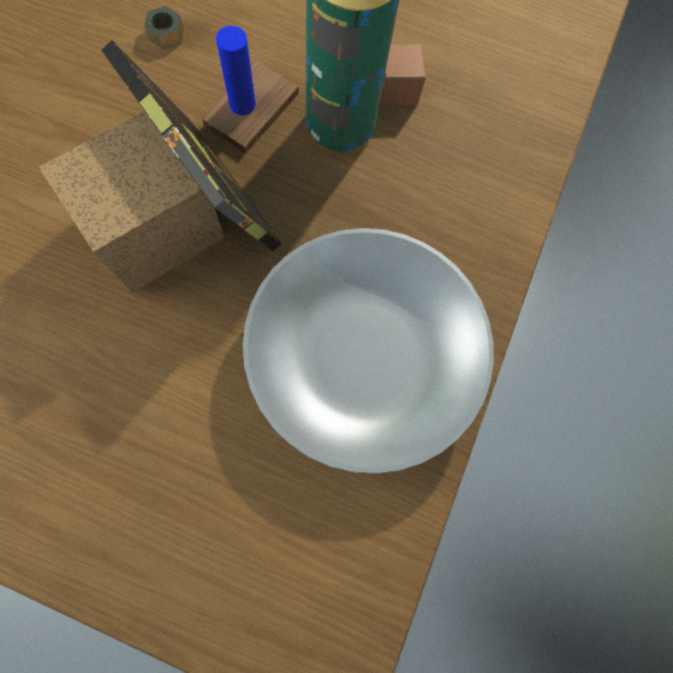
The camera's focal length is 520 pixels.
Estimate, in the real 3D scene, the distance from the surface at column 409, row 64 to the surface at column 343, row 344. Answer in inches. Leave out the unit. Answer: 8.5
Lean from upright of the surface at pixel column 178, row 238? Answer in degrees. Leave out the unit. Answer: 0
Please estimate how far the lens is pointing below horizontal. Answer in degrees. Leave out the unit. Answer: 75
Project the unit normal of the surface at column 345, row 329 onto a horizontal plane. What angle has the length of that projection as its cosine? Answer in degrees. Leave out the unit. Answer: 90
